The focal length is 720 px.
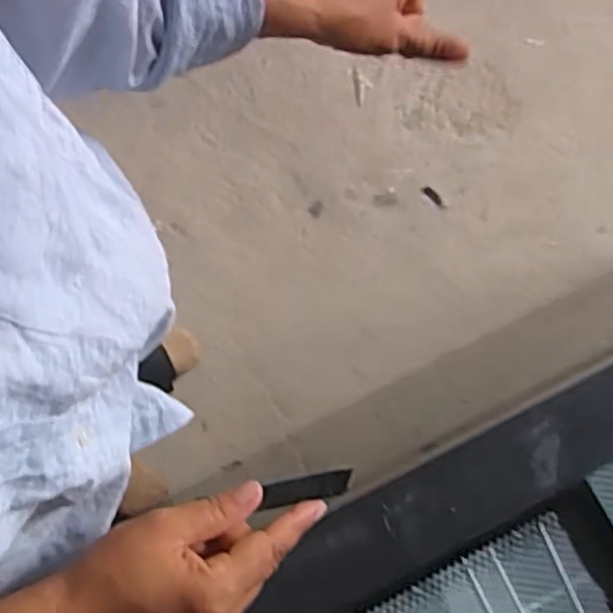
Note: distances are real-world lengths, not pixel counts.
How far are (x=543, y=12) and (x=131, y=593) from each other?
148.3cm

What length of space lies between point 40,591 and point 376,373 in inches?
38.96

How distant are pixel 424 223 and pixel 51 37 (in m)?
1.10

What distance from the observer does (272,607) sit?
1.498ft

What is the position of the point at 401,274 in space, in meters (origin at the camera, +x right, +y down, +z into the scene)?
(0.168, -0.061, 1.376)

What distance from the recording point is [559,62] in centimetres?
151.0

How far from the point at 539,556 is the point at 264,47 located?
3.175ft

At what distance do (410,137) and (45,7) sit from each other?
1149mm

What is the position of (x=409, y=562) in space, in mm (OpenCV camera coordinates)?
(63, 166, 484)

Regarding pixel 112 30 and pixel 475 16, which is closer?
pixel 112 30

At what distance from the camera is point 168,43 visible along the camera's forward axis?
15.77 inches

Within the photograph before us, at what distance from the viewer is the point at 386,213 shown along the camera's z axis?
139.6 centimetres

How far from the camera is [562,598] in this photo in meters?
0.88

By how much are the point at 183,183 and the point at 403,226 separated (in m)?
0.42

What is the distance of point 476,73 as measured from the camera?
1.46 m

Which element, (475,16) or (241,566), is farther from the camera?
(475,16)

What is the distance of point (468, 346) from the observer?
1.34 m

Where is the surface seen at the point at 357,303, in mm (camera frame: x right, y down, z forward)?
(86, -6, 1356)

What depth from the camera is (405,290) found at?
4.489 feet

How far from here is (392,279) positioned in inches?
53.99
